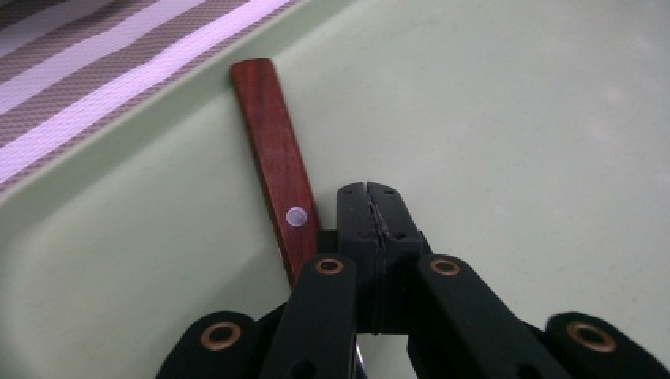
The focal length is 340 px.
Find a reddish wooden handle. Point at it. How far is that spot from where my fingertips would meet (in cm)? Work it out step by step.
Where the fingertips would meet: pixel (364, 212), depth ≈ 11.4 cm
Reddish wooden handle: pixel (272, 142), depth ≈ 11.7 cm
Forward = object depth − fingertip depth = 11.7 − 11.4 = 0.3 cm
Right of the fingertips ≈ -3.1 cm
Down from the fingertips ≈ -2.3 cm
Distance = √(forward² + right² + down²) = √(0.3² + (-3.1)² + (-2.3)²) = 3.9 cm
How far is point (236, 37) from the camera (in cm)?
14.2
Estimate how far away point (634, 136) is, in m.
0.150
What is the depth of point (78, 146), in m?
0.103
